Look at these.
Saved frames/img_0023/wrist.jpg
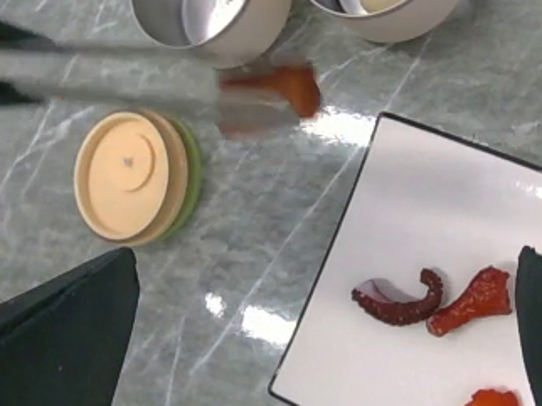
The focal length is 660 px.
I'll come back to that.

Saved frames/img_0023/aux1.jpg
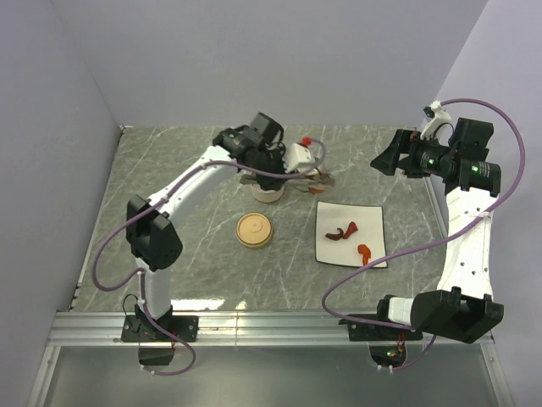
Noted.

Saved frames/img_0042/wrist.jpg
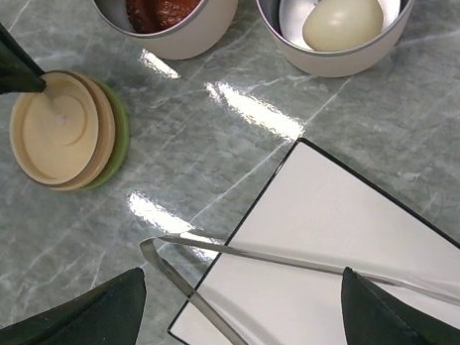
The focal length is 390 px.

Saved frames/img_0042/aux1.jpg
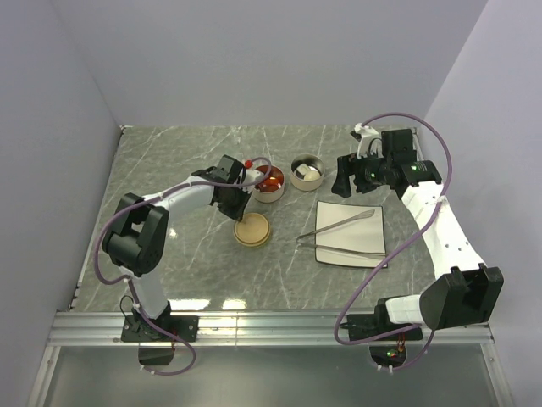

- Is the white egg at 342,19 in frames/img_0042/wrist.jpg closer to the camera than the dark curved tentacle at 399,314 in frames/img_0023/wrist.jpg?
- yes
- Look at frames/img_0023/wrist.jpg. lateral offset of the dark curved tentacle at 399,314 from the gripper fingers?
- right 0.040 meters
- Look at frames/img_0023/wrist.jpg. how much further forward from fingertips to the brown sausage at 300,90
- around 0.155 meters
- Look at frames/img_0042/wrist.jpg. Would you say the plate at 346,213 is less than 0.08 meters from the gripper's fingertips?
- no
